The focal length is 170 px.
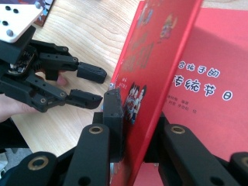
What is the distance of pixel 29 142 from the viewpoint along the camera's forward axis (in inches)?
12.11

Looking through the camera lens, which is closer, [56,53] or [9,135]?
[56,53]

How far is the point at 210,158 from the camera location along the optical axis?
0.186 feet

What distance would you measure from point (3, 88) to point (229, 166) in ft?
0.65

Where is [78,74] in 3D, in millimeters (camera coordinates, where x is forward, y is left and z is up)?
(230, 63, 25)

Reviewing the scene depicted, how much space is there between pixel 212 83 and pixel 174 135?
0.14 meters

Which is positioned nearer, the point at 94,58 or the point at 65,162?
the point at 65,162

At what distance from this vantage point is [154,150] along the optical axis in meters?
0.08

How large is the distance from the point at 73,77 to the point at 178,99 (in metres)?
0.17

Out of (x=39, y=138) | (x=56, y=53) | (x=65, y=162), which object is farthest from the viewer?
(x=39, y=138)

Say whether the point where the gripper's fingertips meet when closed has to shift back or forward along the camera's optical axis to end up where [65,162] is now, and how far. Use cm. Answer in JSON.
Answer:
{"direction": "back", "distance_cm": 5.1}

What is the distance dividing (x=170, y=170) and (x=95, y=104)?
148 mm

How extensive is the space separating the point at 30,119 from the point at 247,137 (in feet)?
1.09

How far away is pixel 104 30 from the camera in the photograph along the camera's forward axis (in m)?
0.26

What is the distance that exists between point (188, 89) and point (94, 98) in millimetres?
109

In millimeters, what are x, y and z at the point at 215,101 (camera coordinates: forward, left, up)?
(181, -95, -9)

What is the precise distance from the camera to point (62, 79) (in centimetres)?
26.5

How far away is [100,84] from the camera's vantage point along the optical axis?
24.8 cm

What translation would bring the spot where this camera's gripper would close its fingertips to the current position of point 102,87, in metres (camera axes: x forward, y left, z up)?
(0.133, 0.033, 0.015)

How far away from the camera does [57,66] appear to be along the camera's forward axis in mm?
221

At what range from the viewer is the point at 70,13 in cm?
29.4

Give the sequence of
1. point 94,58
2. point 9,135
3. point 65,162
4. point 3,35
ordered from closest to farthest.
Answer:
1. point 65,162
2. point 3,35
3. point 94,58
4. point 9,135

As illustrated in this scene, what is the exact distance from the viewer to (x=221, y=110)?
178mm

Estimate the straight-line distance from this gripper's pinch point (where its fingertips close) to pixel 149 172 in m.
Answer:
0.12

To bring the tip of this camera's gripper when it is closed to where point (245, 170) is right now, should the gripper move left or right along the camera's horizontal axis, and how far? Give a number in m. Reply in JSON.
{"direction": "right", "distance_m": 0.035}

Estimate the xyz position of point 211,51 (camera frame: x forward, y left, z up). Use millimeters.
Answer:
(188, -94, 45)
